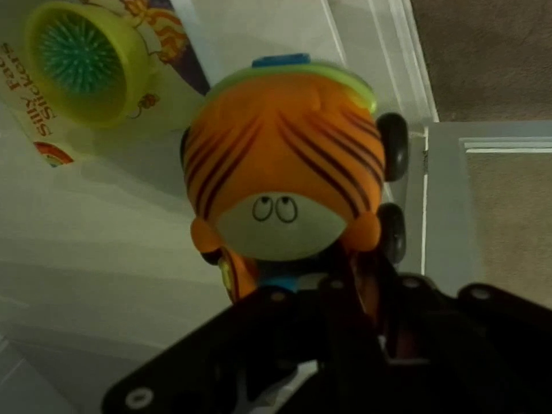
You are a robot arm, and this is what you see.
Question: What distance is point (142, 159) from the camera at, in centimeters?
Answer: 27.0

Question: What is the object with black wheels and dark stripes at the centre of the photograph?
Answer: It is a toy vehicle with a cartoon face.

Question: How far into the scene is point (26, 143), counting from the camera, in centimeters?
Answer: 29.3

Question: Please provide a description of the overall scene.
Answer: The photograph shows an orange, striped toy vehicle on a pale surface, with a dark gripper reaching in from the bottom edge. At the upper left, a yellow round container holding a teal spiky item rests on colourful printed material. Brown carpet is visible on the right beyond white edging.

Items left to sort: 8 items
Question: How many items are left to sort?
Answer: There are 8 items left to sort.

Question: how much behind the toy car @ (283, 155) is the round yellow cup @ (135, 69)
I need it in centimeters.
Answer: 6.4

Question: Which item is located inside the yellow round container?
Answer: A teal spiky object is inside the yellow round container.

